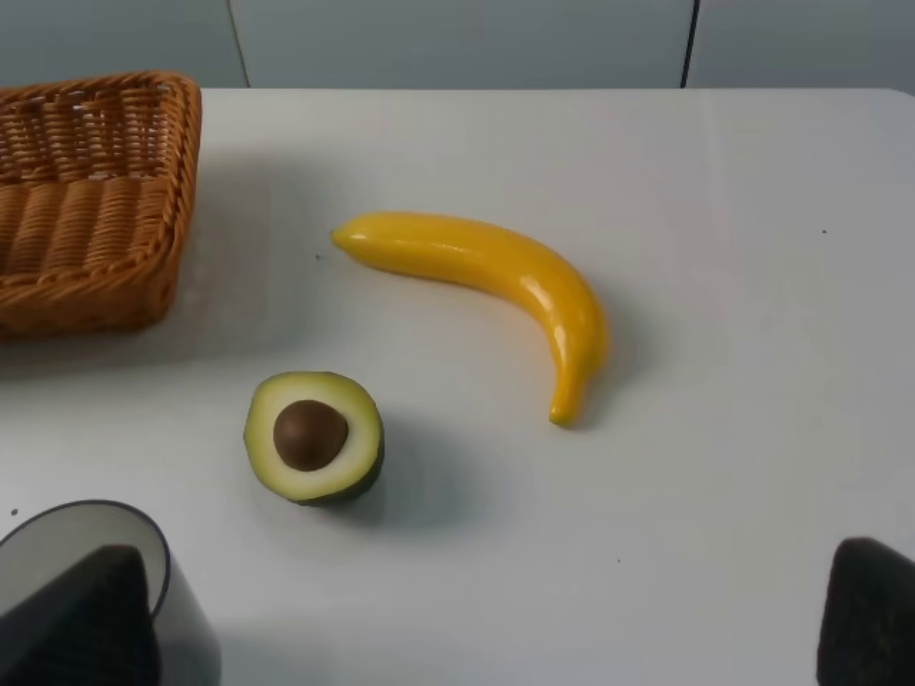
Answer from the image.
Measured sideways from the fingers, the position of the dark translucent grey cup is 131 mm left.
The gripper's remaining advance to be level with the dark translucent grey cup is 170 mm.
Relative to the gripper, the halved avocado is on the left.
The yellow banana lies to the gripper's right.
